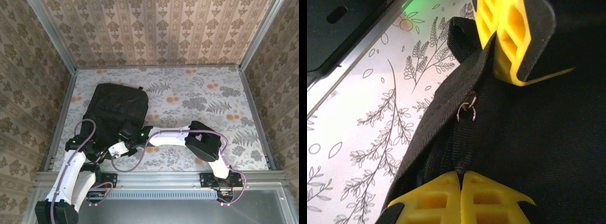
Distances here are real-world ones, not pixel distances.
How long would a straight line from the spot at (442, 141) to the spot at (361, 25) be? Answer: approximately 4in
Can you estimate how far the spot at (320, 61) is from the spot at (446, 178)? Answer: approximately 4in
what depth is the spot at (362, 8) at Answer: approximately 5in
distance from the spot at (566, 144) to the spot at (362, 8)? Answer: approximately 7in
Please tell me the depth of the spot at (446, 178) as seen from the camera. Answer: approximately 3in
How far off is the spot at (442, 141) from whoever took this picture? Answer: approximately 4in
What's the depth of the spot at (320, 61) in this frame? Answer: approximately 5in
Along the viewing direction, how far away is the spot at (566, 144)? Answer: approximately 5in
